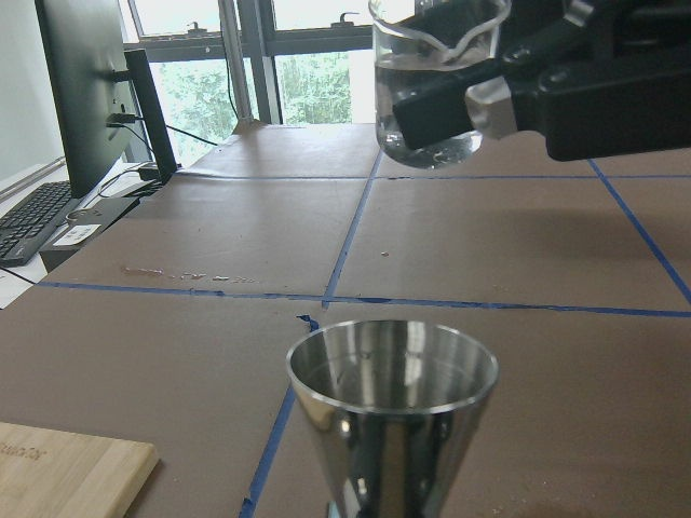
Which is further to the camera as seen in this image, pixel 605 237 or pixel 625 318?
pixel 605 237

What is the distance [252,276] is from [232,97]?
34.83 inches

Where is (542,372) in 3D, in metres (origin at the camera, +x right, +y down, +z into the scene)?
(0.180, 0.102, 0.460)

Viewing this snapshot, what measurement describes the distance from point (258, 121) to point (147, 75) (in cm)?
36.5

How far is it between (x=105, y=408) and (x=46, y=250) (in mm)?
494

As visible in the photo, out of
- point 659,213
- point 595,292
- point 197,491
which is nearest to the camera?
point 197,491

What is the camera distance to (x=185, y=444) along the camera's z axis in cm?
41.6

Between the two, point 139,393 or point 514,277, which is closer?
point 139,393

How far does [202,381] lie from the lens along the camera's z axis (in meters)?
0.481

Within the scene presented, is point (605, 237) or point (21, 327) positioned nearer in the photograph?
point (21, 327)

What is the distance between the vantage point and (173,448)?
1.355 ft

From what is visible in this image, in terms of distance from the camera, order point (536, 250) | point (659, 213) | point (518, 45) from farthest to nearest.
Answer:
point (659, 213) > point (536, 250) > point (518, 45)

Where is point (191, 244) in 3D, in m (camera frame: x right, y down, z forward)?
(-0.228, -0.026, 0.743)

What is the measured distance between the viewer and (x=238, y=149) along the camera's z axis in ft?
3.771

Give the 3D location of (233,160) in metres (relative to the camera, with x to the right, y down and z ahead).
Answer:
(-0.243, -0.220, 1.086)

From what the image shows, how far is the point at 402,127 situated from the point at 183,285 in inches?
20.48

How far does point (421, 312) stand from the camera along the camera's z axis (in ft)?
1.821

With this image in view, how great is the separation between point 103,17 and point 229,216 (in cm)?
50.2

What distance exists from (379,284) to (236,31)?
881mm

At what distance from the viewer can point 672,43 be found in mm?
153

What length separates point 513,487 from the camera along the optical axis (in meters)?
0.361

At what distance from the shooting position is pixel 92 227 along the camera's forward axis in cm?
90.8

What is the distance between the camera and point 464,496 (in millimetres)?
357
